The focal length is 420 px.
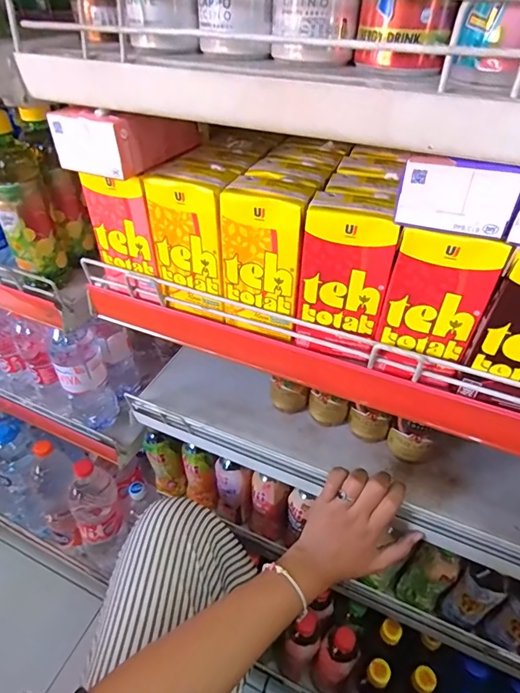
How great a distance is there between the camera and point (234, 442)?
51.9 centimetres

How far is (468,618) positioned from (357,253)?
538 millimetres

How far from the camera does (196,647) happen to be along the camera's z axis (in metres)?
0.38

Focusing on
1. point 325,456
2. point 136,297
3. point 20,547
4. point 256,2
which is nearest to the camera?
point 256,2

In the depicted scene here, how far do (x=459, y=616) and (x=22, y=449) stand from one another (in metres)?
0.85

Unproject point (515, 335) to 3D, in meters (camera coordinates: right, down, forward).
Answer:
(0.170, -0.007, 0.279)

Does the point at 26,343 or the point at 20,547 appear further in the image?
the point at 20,547

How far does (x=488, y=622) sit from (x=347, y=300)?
1.714 ft

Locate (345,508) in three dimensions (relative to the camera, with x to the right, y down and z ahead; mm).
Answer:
(90, 170, 441)

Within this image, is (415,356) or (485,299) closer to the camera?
(485,299)

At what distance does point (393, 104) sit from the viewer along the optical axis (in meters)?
0.22

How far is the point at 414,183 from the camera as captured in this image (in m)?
0.25

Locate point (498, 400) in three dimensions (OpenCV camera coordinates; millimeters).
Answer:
(179, 40, 315)

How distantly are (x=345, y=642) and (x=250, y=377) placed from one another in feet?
1.46

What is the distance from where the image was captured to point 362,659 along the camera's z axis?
67.0 centimetres

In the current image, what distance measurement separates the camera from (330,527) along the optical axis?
448mm

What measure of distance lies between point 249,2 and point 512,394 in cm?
31.9

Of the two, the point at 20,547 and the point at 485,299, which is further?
the point at 20,547

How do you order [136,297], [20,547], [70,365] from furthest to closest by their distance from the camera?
[20,547]
[70,365]
[136,297]

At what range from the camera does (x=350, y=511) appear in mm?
438

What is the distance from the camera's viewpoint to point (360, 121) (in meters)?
0.23

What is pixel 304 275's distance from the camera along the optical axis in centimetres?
32.0

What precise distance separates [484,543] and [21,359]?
2.277ft
